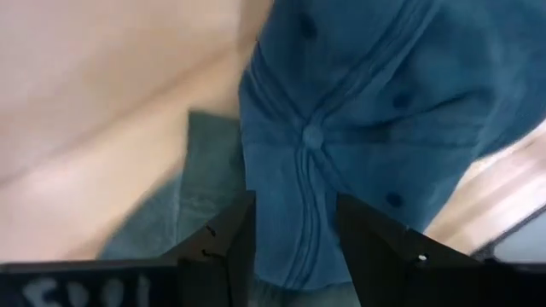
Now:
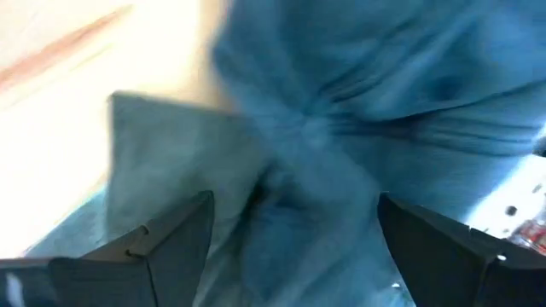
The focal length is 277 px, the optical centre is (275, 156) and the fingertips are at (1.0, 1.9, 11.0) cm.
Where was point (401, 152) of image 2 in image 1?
[377, 155]
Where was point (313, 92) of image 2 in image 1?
[309, 109]
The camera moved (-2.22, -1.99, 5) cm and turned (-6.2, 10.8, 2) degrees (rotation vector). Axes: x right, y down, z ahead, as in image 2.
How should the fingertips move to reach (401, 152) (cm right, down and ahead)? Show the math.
Same point in image 1: (377, 155)
Lens distortion: small
With the camera's turn undone = (377, 155) rotated by (6.2, -10.8, -2) degrees = (321, 123)
Disparity in x = 321 - 401 = -80 px
Pixels from centre = 321 - 275 = 46 px
Depth = (focal length * move right - pixels from centre * move ahead) / disparity = (277 * (-2.22) - 46 * 5) / (-80) = (-614.94 - 230) / (-80) = -844.94 / (-80) = 10.6 cm
Right of the camera = (x - centre x) * depth / focal length = (401 - 275) * 10.6 / 277 = 4.8 cm
Down from the camera = (y - centre y) * depth / focal length = (152 - 156) * 10.6 / 277 = -0.2 cm
Offset = (right, down, depth) - fingertips = (4.8, -0.2, 10.6) - (1.0, 1.9, 11.0) = (3.8, -2.1, -0.4) cm
Between the fingers? no
